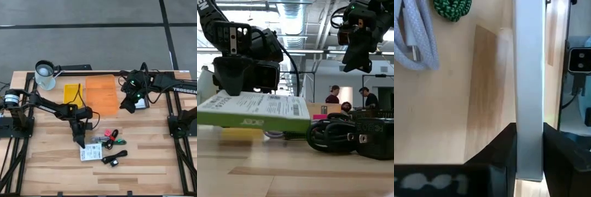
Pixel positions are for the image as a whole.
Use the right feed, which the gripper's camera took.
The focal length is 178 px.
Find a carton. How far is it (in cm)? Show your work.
Location: (528, 87)
Edge pixels: (515, 91), (543, 91)
Span in pixels = 543 - 515 = 28 px
Physical span ≈ 1.4 cm
Depth = focal length · physical span / span in pixels = 178 · 1.4 / 28 = 8.9 cm
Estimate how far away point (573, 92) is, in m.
0.33
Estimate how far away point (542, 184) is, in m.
0.29
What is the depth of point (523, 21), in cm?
8.1
